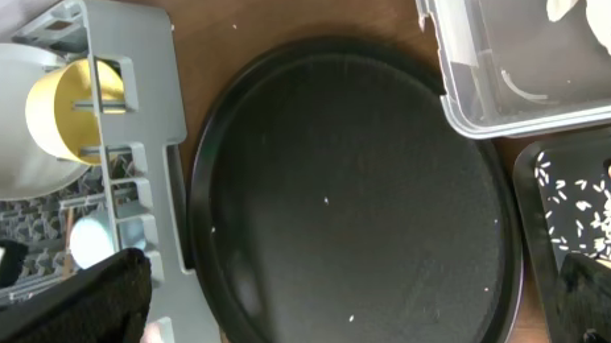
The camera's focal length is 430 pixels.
### what is distance of the black rectangular tray located at <579, 152> to the camera
Report lengths in m. Roughly is fine. Just the number.
0.31

### Check whether the black rectangular tray located at <579, 152> lies right of the TCP. Reply YES or NO.
YES

